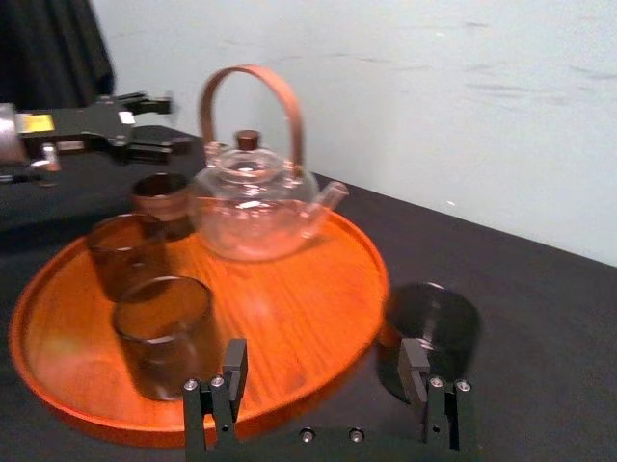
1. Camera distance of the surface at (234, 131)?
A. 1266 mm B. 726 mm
B
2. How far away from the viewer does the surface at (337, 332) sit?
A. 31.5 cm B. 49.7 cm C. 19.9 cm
A
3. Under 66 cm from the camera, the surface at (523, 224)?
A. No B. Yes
B
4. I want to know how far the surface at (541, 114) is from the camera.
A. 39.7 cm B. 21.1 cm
A
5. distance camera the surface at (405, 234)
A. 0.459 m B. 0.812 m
A
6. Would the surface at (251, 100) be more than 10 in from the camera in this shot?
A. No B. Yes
B
